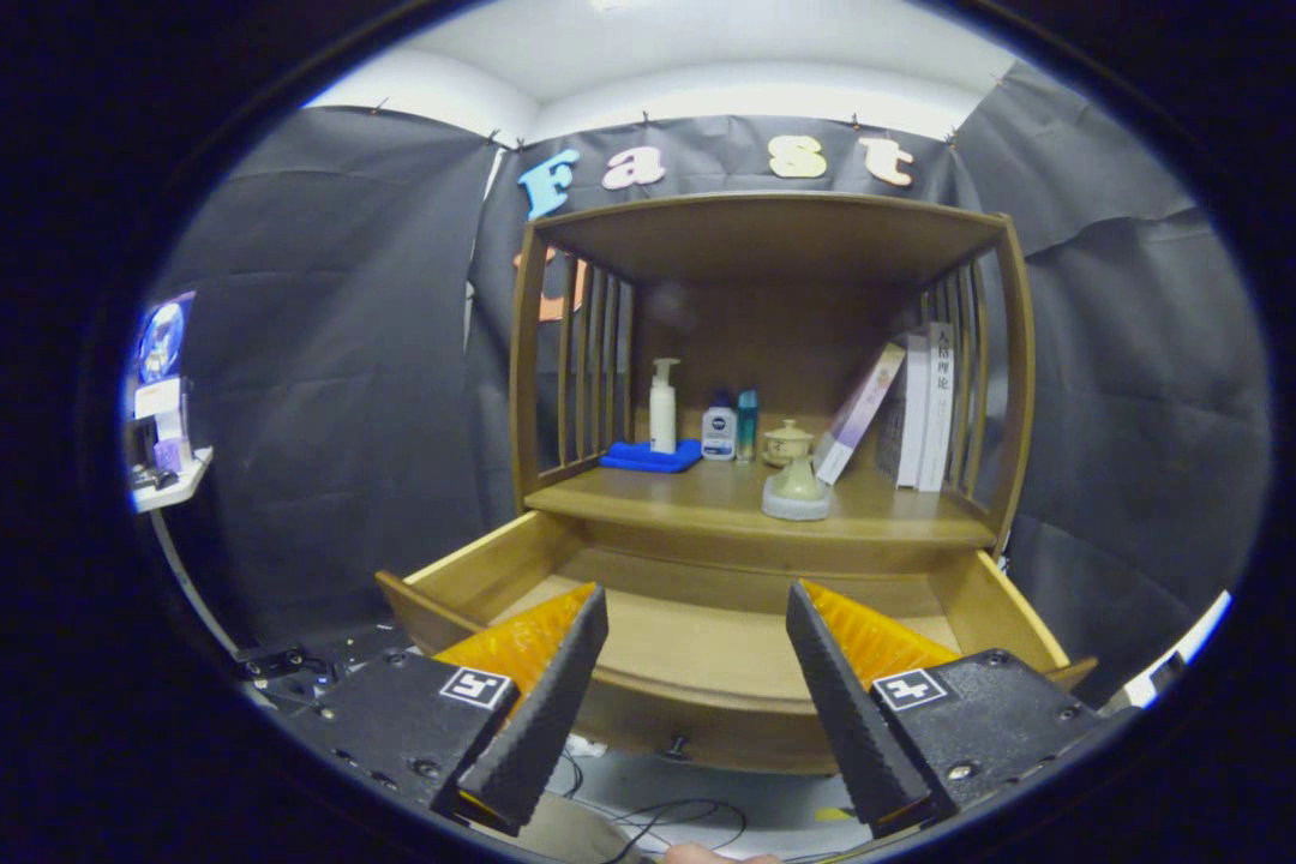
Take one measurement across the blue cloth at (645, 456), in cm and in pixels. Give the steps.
Actual size ≈ 16.3 cm
Edge pixels: (600, 458), (699, 455)
Apparent size = √((699 - 600)² + (458 - 455)²) = 99 px
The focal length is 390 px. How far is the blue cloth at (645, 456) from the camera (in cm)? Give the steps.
Depth = focal length · actual size / apparent size = 390 · 16.3 / 99 = 64.2 cm
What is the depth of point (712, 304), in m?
0.677
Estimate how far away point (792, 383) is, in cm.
67.1
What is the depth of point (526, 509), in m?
0.428
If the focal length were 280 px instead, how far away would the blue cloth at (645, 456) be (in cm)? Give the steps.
Depth = focal length · actual size / apparent size = 280 · 16.3 / 99 = 46.1 cm
